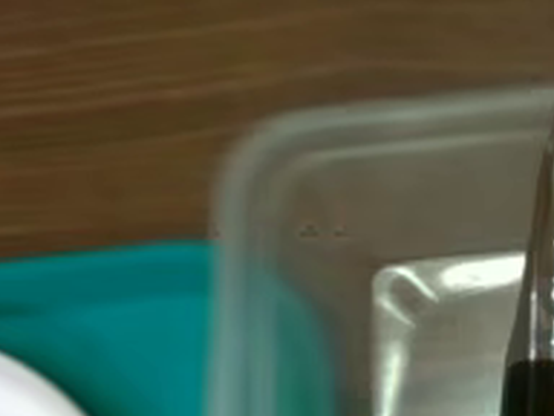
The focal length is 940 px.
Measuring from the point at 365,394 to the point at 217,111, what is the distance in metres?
0.109

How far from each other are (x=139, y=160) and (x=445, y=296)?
114mm

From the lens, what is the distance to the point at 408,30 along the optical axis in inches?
12.59

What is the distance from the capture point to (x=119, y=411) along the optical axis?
1.022ft

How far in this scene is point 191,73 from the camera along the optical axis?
1.116ft

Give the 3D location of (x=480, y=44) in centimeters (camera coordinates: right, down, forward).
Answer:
(6.7, -5.4, 31.1)

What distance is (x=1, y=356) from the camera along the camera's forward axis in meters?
0.312

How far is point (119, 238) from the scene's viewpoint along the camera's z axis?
33.1 cm

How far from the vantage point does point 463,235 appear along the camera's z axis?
27.9cm

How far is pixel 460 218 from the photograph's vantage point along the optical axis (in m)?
0.266

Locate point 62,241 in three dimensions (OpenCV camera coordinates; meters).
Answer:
(-0.068, 0.012, 0.338)

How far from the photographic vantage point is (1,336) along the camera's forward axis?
33.1cm

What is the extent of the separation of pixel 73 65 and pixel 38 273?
0.077m

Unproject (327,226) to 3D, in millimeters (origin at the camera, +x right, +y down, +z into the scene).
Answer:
(13, 5, 242)

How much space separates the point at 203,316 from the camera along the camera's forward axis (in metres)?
0.311

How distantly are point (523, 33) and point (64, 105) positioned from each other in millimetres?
157
